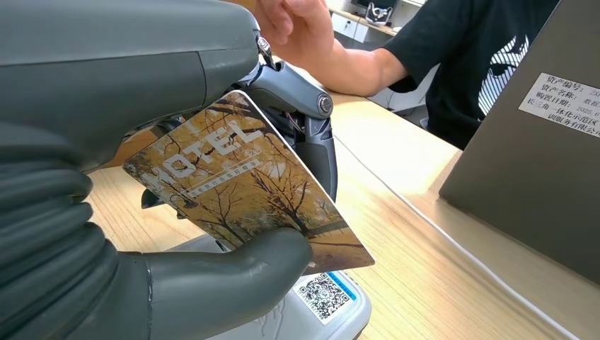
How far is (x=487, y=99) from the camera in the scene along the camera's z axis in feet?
2.23

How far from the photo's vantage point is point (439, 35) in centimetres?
64.4

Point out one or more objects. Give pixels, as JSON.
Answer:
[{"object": "card", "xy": [248, 187]}, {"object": "reader", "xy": [332, 305]}]
